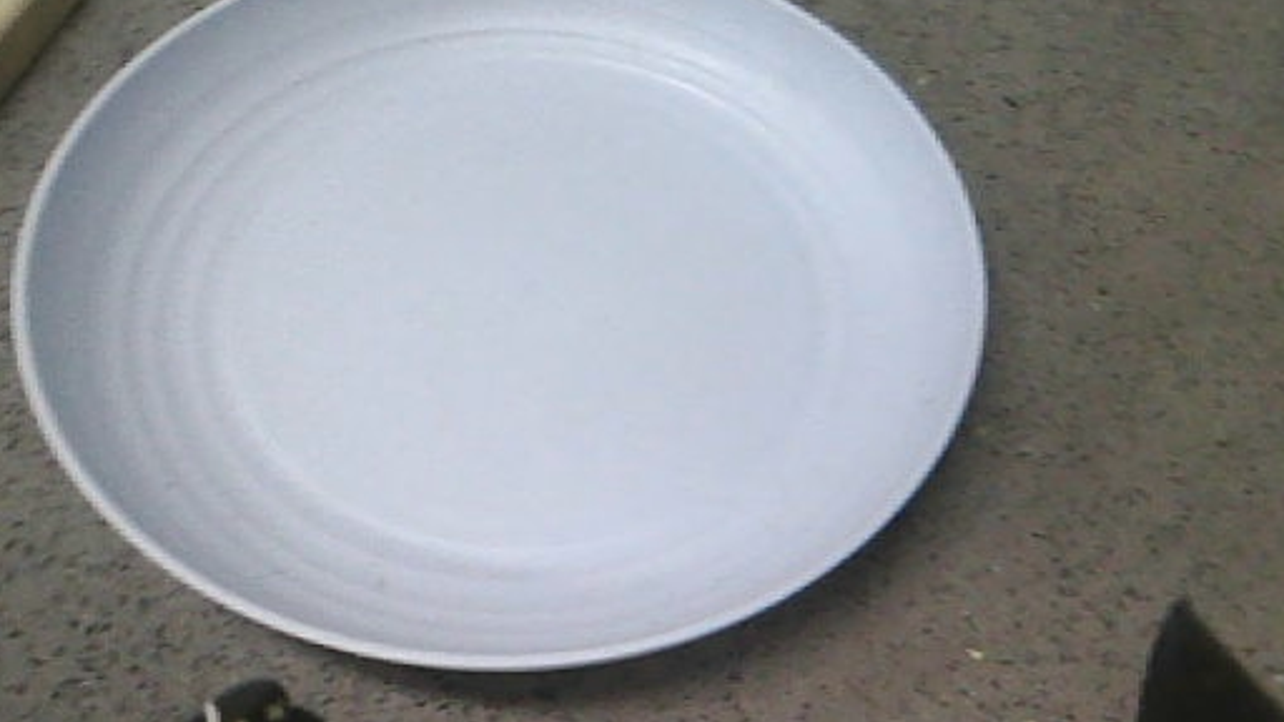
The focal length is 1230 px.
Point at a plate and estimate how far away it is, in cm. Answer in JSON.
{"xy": [500, 299], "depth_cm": 32.0}
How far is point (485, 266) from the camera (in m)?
0.33
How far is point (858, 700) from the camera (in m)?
0.27
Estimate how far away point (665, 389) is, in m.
0.31
